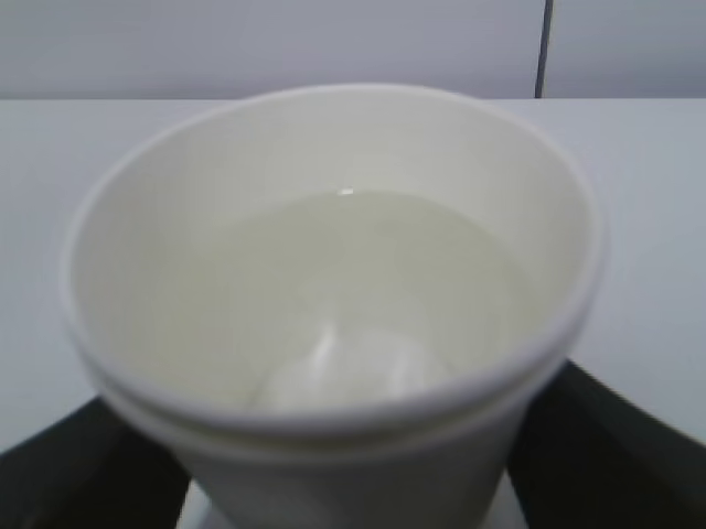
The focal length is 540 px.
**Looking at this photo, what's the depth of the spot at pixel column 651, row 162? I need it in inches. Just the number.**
9.2

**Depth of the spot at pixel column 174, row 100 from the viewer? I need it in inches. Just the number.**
13.4

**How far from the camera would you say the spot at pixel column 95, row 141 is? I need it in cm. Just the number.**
30.5

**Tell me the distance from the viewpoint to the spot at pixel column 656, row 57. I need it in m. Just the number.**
0.284

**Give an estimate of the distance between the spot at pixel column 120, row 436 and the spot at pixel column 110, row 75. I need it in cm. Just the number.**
33.3

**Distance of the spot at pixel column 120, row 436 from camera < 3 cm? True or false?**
false

